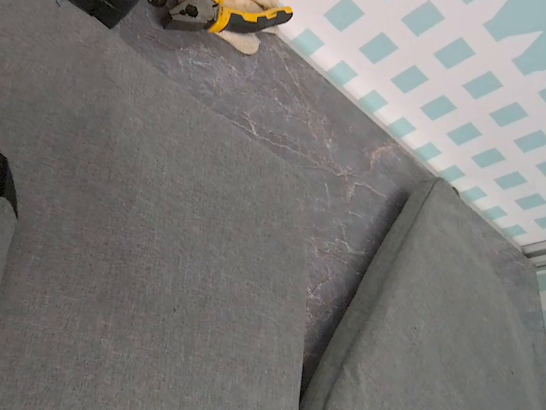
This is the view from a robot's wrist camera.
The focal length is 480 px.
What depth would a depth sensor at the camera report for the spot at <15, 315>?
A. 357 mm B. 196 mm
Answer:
B
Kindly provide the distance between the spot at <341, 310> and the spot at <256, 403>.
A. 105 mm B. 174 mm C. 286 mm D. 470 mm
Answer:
B
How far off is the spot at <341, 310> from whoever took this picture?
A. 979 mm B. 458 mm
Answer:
B
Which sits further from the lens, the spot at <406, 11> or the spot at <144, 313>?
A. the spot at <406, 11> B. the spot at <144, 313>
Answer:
A
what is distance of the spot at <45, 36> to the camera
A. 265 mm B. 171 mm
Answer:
A
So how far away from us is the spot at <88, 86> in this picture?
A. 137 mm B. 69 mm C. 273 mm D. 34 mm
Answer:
C
